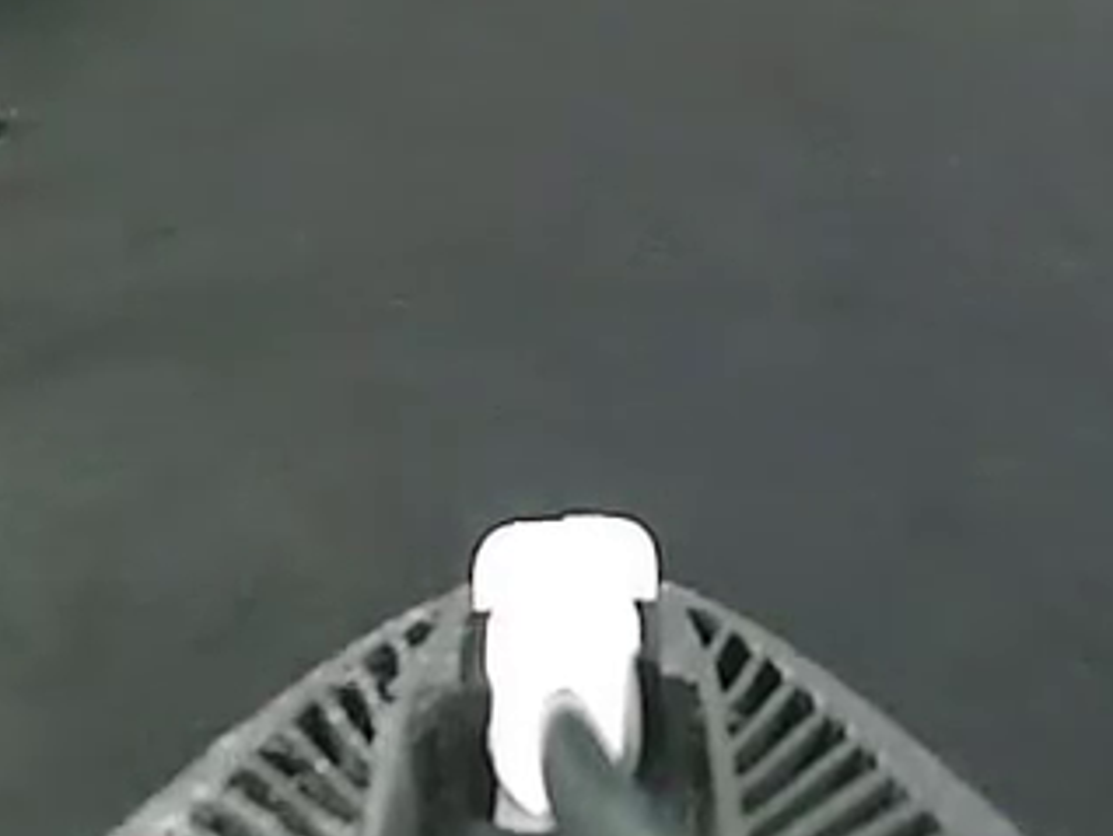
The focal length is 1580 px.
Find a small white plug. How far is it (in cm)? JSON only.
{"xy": [568, 606], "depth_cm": 12.6}
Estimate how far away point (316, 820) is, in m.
0.100
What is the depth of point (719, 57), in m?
0.398
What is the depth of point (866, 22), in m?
0.406
